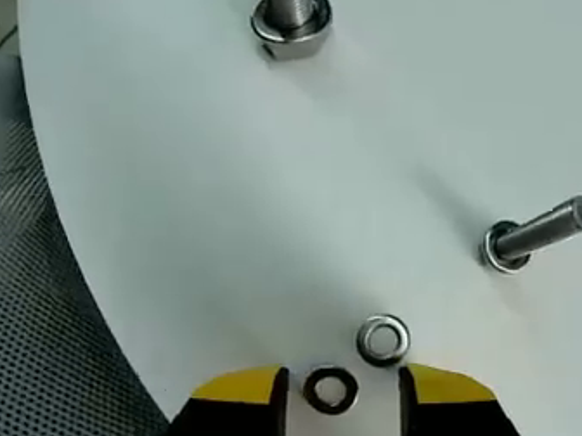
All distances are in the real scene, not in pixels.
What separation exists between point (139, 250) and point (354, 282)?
8.9cm

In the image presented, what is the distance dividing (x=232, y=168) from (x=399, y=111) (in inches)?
2.87

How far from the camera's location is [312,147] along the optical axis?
0.475ft

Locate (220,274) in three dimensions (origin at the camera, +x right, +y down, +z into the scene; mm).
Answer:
(-27, 22, 138)

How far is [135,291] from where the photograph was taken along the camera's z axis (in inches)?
5.60

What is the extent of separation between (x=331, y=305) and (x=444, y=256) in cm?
4.6

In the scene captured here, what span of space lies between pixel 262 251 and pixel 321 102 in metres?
0.07

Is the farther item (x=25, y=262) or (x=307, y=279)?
(x=25, y=262)

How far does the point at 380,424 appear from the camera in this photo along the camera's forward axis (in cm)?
11.7

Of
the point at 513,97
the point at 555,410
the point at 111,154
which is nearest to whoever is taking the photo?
the point at 555,410

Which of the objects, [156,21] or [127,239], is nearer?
[127,239]

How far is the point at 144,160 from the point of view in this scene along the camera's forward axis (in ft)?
0.51

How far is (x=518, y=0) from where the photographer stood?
150 millimetres

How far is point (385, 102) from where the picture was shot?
0.14 m

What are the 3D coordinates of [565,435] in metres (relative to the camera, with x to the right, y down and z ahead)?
(0.112, 0.094, 0.100)

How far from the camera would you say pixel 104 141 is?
6.41 inches

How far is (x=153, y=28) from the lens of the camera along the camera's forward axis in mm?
177

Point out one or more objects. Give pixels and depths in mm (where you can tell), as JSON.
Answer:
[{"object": "smooth white table", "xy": [182, 196], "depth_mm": 149}, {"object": "bright steel washer", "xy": [383, 339], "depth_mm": 124}, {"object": "slim threaded steel stud", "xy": [541, 230], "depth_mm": 86}, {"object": "small dark flat ring washer", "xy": [329, 391]}]
